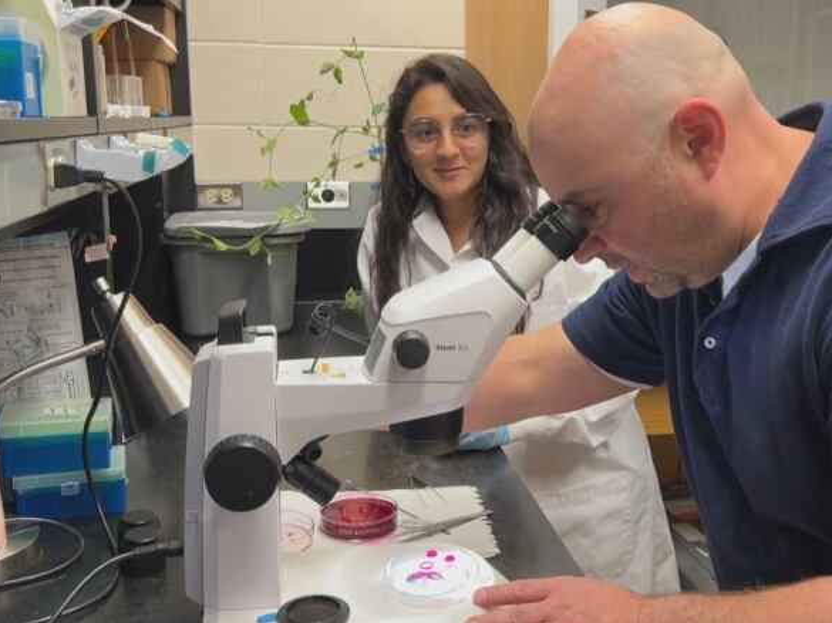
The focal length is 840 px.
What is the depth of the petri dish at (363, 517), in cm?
117.9
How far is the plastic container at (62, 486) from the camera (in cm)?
131.1
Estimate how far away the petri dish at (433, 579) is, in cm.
99.6
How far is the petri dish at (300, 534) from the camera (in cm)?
114.6
